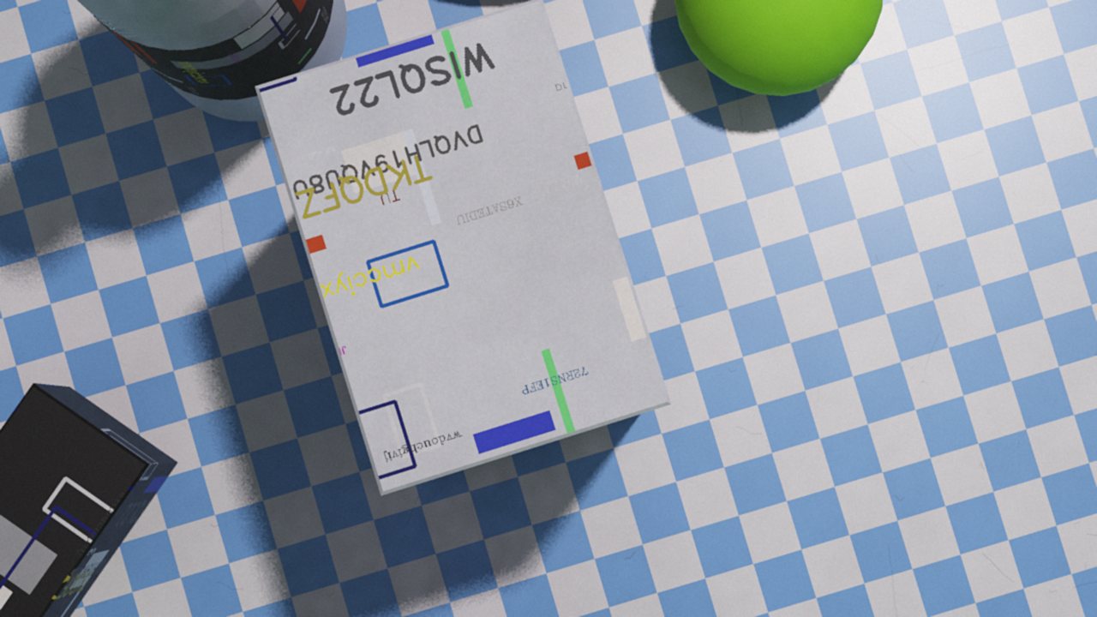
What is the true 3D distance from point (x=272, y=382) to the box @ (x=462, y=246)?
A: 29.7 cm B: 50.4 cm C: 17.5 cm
C
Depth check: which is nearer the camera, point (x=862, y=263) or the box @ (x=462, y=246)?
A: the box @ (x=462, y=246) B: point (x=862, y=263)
A
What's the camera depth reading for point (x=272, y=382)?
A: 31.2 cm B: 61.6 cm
B
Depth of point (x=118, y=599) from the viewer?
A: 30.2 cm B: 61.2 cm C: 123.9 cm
B
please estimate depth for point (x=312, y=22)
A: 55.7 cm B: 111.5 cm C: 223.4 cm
A
